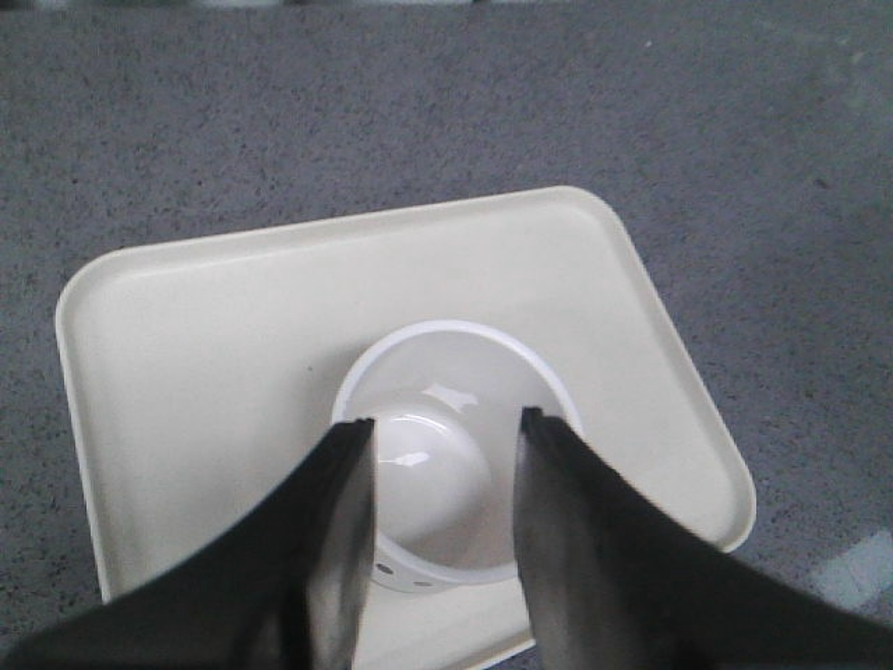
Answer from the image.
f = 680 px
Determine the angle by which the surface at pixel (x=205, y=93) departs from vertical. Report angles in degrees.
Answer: 90°
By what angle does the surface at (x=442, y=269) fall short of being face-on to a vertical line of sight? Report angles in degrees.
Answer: 1°
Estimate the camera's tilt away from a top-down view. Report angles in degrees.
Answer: 31°
